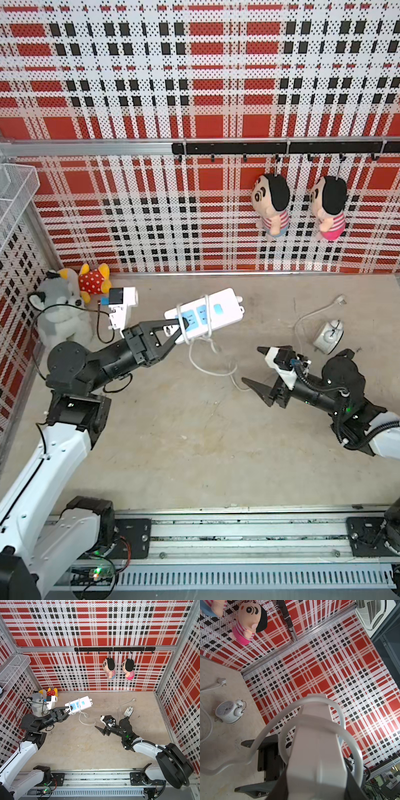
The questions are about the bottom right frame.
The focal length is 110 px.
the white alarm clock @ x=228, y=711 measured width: 9.4 cm.
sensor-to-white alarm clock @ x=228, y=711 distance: 44.9 cm.
